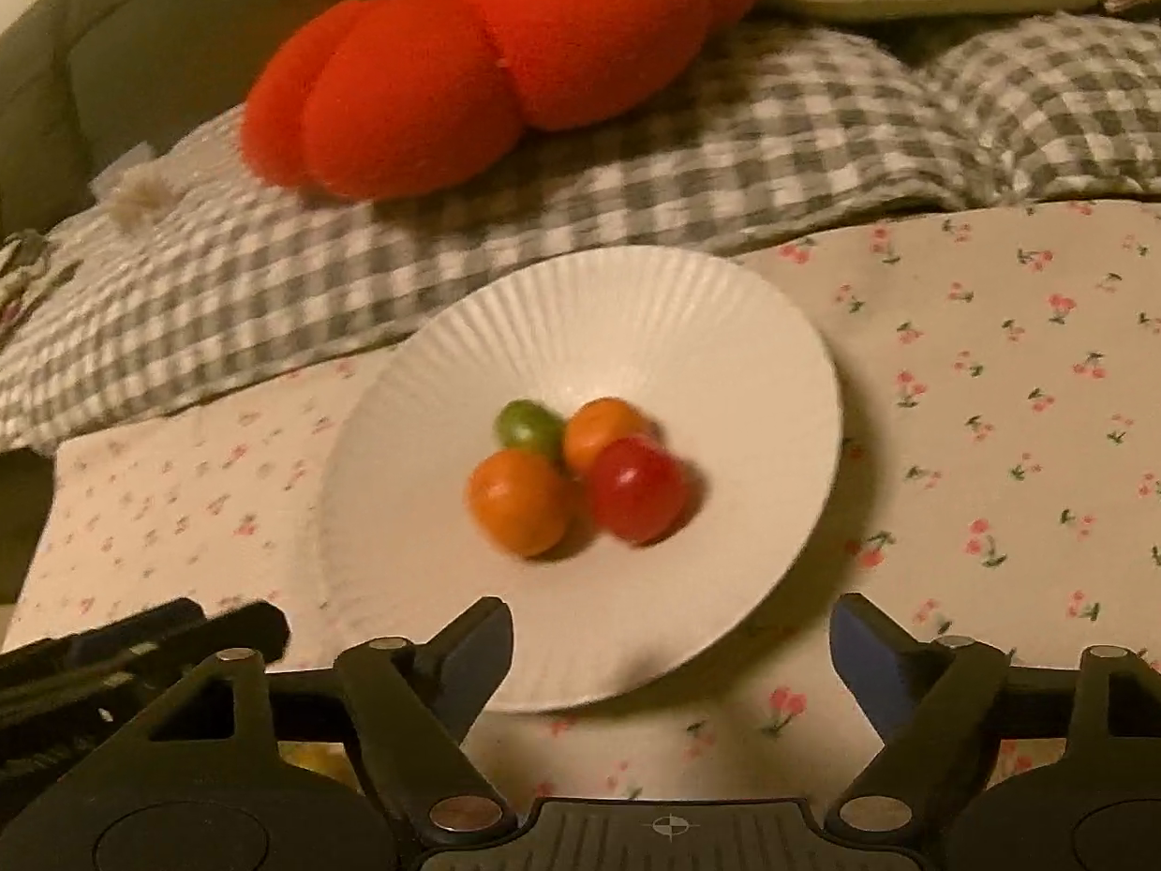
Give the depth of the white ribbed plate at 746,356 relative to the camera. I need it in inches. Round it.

11 inches or so.

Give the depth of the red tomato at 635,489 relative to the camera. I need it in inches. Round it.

9 inches or so.

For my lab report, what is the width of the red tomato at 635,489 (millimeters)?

39 millimeters wide.

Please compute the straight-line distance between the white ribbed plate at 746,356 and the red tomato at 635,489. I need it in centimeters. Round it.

Just about 7 centimeters.

